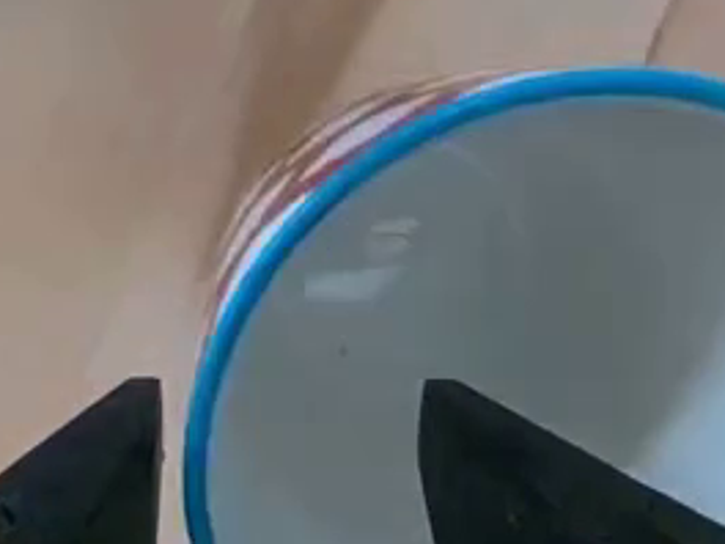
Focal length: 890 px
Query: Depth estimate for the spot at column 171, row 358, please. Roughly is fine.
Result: roughly 20 centimeters
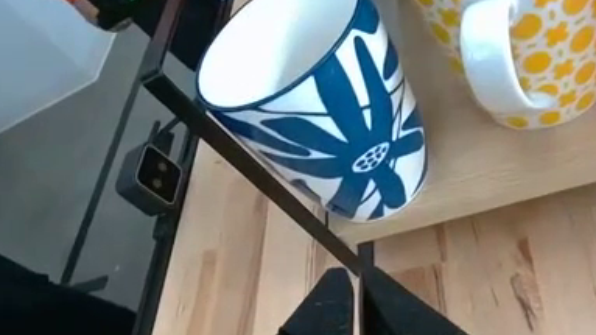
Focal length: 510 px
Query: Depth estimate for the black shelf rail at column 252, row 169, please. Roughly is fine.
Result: roughly 23 centimeters
